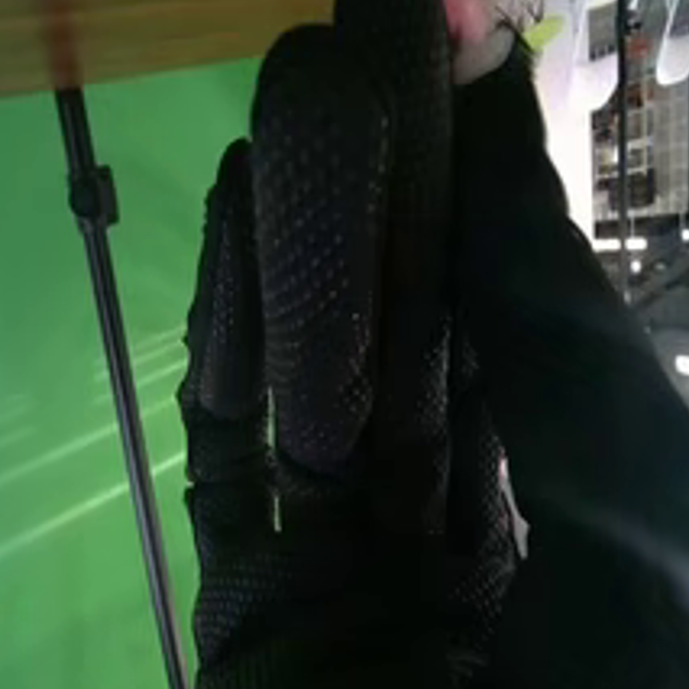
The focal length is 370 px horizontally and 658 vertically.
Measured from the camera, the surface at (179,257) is 1.09 metres away.
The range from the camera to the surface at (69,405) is 1.03 metres.
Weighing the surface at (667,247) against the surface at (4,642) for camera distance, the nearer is the surface at (4,642).
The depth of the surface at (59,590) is 1.07 metres.
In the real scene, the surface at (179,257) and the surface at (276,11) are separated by 0.88 metres, point to point.
